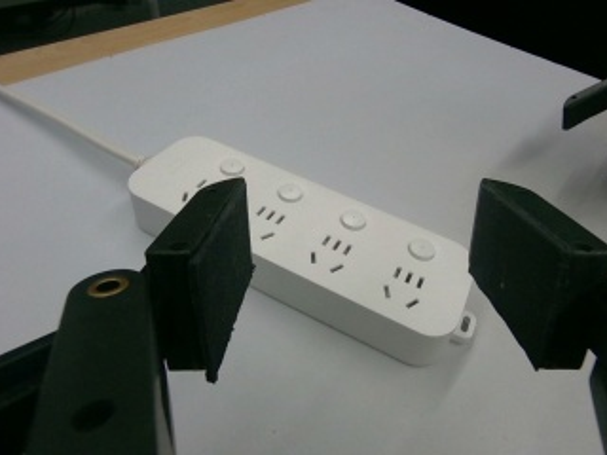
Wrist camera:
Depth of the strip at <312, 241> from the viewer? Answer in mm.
~226 mm

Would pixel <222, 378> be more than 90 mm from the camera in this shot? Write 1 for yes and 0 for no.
1

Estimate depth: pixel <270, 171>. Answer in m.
~0.263 m

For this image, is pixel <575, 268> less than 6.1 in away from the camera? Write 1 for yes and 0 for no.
1

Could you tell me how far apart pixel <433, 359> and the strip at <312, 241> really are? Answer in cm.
~8.8 cm

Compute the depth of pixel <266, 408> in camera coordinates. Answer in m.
~0.195 m

